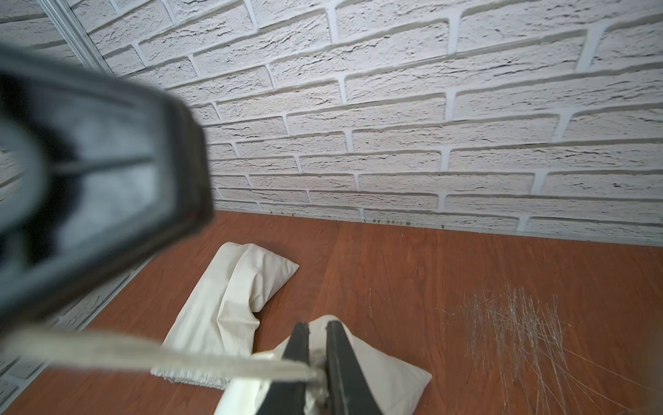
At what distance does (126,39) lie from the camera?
1.707ft

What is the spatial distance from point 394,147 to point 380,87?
0.355 ft

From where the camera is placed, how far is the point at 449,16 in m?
0.322

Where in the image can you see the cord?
[201, 361]

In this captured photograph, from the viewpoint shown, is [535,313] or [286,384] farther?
[535,313]

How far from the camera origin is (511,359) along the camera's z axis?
30.9 centimetres

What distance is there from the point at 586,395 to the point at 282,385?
1.350 ft

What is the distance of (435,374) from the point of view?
31.8cm

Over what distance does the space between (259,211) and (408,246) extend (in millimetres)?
452

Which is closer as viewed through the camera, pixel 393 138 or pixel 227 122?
pixel 393 138

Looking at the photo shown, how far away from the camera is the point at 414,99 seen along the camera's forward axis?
39.7 cm

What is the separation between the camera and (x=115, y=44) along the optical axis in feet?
1.775

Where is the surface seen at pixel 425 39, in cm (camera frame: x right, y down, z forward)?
(15.7, -22.7, 34.4)

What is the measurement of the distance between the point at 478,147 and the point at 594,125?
0.139 meters

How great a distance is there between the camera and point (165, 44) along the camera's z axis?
0.492 metres

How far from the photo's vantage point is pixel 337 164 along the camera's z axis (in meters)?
0.528

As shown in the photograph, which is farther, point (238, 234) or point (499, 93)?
point (238, 234)

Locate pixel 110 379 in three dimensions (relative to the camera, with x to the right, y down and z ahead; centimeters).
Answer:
(-38.8, 30.3, 43.1)
